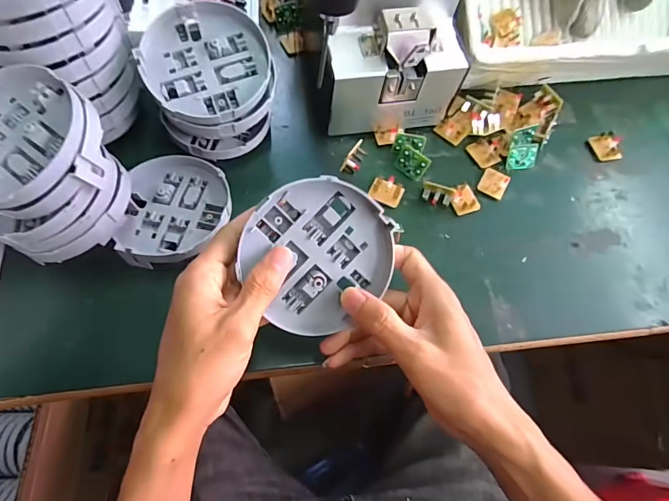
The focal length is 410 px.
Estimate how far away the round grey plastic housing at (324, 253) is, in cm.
28.4
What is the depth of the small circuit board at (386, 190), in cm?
39.7
